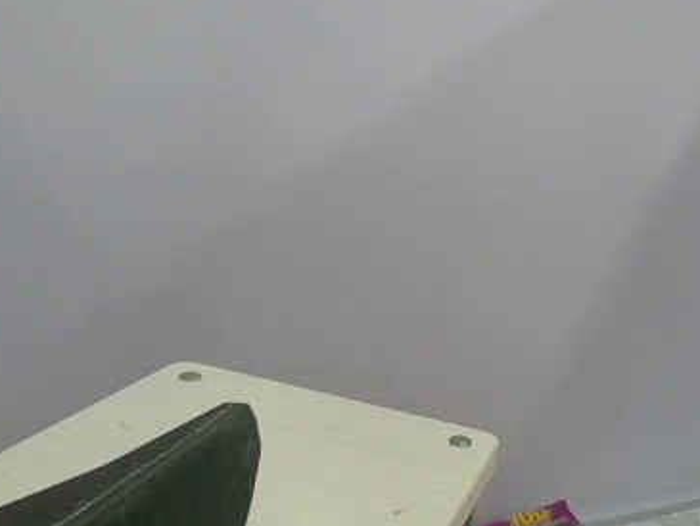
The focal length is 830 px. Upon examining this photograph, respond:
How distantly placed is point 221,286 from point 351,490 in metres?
0.423

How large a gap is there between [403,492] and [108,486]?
0.283 meters

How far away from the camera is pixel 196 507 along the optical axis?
0.405ft

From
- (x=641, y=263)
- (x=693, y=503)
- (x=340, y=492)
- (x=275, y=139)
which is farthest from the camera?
(x=693, y=503)

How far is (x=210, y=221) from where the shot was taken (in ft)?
2.473

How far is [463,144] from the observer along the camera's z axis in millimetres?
814

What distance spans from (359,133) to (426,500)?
1.539 ft

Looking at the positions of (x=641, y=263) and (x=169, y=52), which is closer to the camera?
(x=169, y=52)

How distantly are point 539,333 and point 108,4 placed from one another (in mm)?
524

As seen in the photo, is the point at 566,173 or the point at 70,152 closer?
the point at 70,152

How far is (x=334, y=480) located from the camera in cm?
37.8

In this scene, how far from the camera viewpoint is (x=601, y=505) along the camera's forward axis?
3.301 ft

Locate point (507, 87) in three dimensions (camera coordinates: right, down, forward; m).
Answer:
(0.157, -0.174, 0.814)

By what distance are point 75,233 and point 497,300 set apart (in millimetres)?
409

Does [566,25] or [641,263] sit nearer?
[566,25]

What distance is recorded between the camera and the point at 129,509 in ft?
0.339

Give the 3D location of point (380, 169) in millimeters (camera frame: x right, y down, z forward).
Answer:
(32, -87, 792)

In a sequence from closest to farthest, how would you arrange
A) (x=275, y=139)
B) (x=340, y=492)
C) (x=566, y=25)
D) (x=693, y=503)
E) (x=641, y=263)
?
(x=340, y=492) → (x=275, y=139) → (x=566, y=25) → (x=641, y=263) → (x=693, y=503)

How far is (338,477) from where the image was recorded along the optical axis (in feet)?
1.258

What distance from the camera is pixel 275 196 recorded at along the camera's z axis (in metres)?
0.766

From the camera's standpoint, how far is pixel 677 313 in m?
0.966

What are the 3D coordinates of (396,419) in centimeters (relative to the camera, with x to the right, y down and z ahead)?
(2.6, 8.4, 44.3)

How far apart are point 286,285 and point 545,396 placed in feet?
1.114
